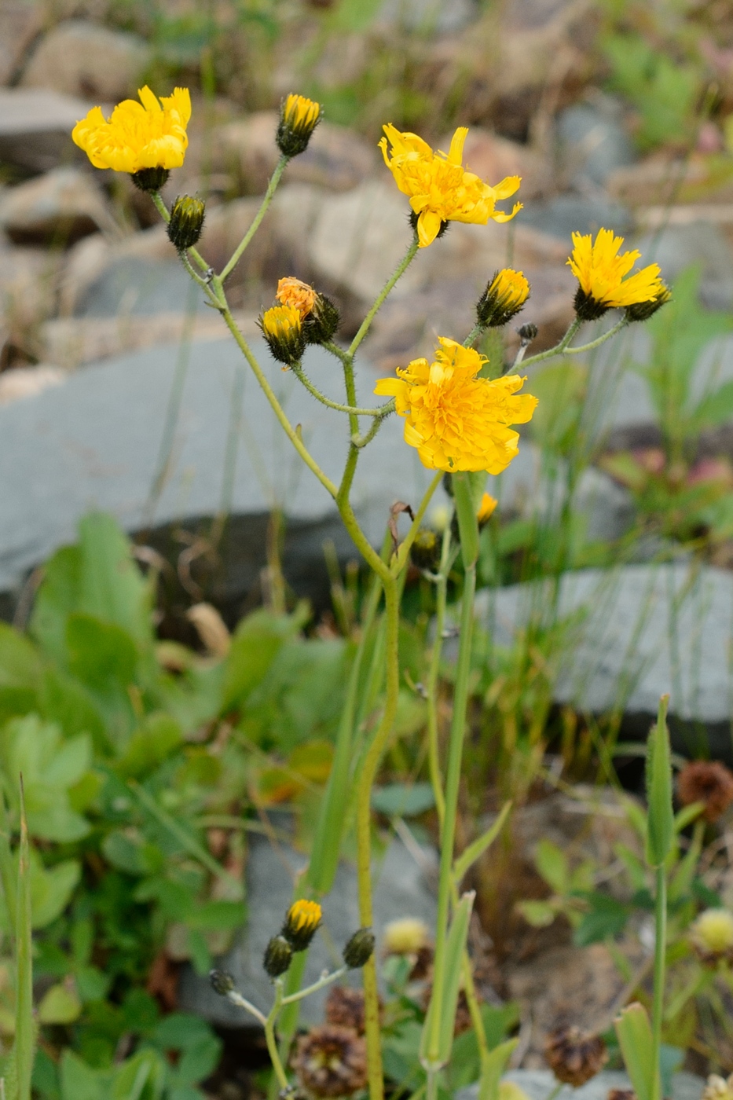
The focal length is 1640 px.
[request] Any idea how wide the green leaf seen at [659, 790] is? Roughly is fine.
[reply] Something like 5 millimeters.
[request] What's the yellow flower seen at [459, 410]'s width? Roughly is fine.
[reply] Close to 24 millimeters.
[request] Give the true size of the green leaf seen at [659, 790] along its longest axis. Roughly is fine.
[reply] 33 millimeters, roughly.
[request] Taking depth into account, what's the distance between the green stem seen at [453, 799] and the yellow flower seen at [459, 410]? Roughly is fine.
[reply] My estimate is 86 millimeters.
